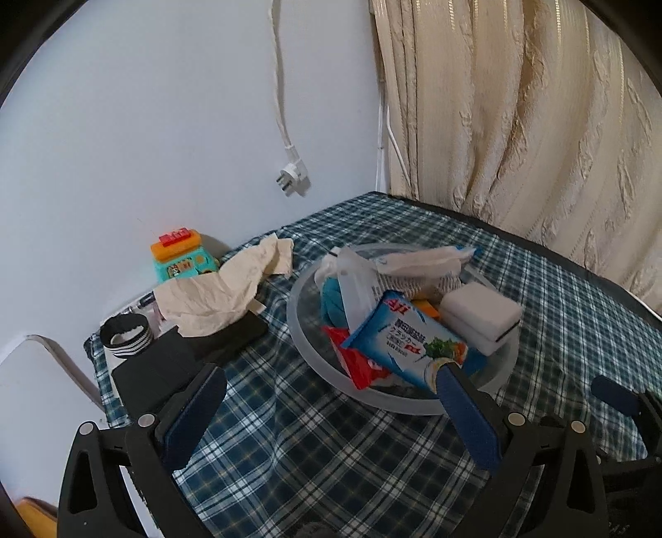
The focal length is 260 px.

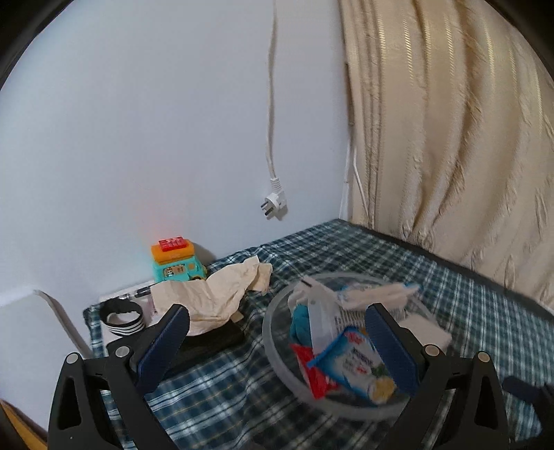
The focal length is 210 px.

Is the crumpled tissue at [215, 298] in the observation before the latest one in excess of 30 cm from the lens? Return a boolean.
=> false
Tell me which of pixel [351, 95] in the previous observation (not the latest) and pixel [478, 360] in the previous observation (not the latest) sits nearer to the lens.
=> Pixel [351, 95] in the previous observation (not the latest) and pixel [478, 360] in the previous observation (not the latest) differ in depth, and the closer of them is pixel [478, 360] in the previous observation (not the latest).
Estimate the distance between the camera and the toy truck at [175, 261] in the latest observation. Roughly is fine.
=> Along the camera's viewing axis, the toy truck at [175, 261] in the latest observation is 29 cm out.
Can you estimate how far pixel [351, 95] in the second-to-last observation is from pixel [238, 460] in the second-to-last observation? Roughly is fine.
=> The Euclidean distance from pixel [238, 460] in the second-to-last observation to pixel [351, 95] in the second-to-last observation measures 61 cm.
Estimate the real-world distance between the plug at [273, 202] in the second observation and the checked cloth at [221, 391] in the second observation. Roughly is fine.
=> The segment joining the plug at [273, 202] in the second observation and the checked cloth at [221, 391] in the second observation has a length of 33 cm.
